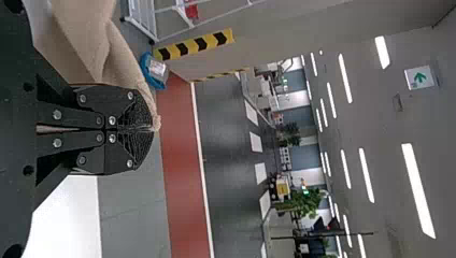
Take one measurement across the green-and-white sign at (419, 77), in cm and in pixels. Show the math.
Actual size ≈ 20.6 cm
Edges: (418, 68), (422, 87)
Apparent size = √((422 - 418)² + (87 - 68)²) = 19 px
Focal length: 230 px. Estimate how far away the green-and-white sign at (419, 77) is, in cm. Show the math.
Depth = focal length × actual size / apparent size = 230 × 20.6 / 19 = 249.4 cm
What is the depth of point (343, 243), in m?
10.53
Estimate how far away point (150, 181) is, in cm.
194.2
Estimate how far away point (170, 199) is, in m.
2.21
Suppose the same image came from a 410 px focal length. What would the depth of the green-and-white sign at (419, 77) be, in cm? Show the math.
Depth = focal length × actual size / apparent size = 410 × 20.6 / 19 = 444.5 cm
